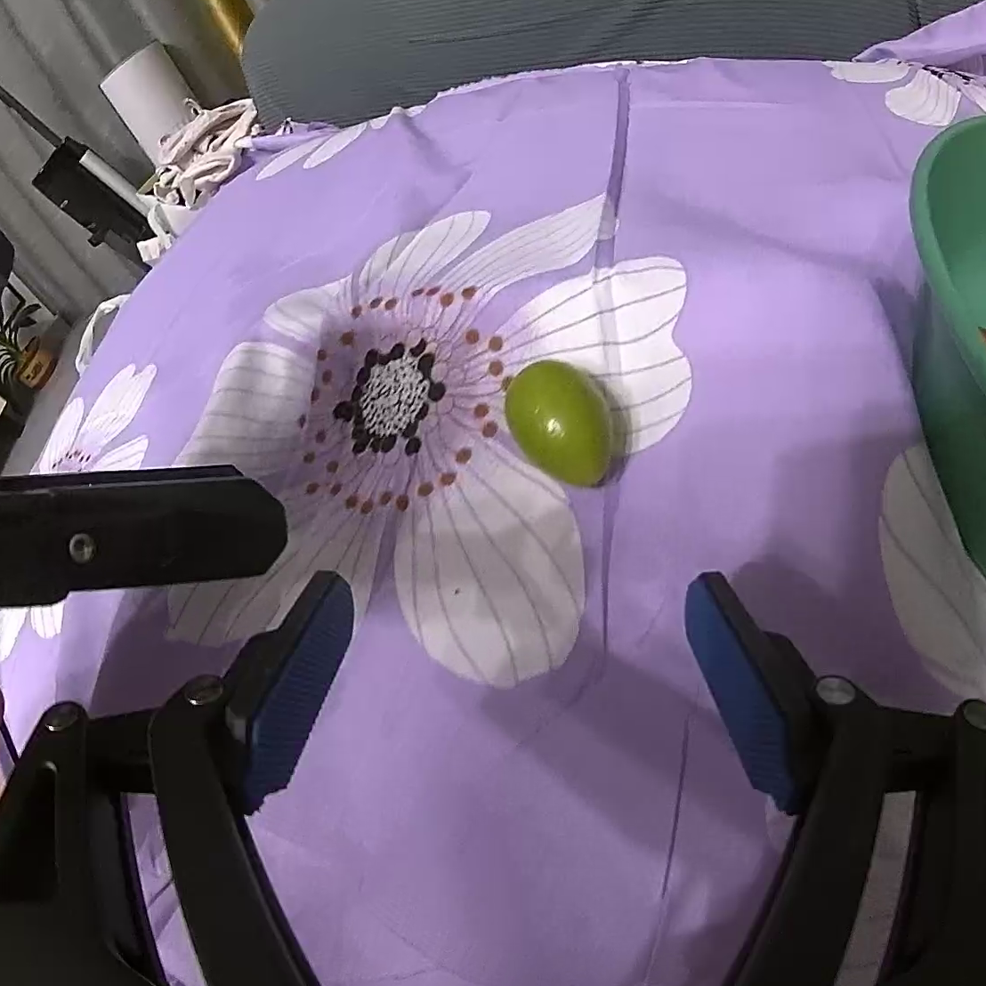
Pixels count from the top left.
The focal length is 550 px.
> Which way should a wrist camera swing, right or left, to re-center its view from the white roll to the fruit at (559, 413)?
Right
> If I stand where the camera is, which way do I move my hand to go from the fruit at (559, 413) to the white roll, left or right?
Left
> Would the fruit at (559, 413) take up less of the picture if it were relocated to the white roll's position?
Yes
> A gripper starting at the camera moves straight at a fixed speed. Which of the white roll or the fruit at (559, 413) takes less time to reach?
The fruit
